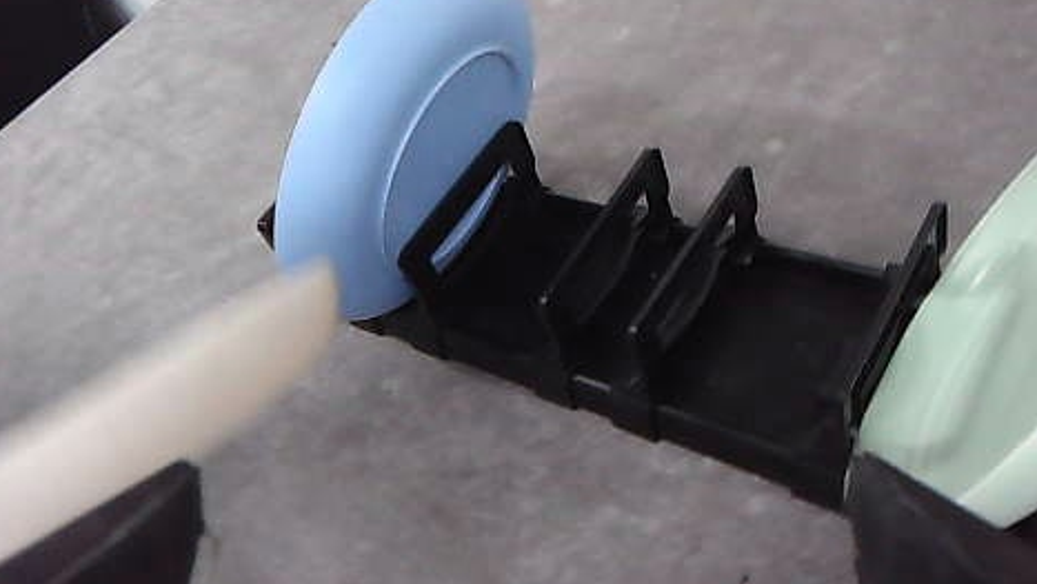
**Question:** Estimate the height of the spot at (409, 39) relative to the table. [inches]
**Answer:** 7 in

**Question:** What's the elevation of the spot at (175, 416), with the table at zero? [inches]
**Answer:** 5 in

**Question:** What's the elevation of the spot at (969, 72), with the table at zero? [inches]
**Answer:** 0 in

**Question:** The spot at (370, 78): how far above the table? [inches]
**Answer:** 7 in

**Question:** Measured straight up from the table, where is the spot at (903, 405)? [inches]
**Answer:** 1 in

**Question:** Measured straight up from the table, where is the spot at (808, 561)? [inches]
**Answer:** 0 in

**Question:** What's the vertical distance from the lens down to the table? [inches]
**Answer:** 15 in

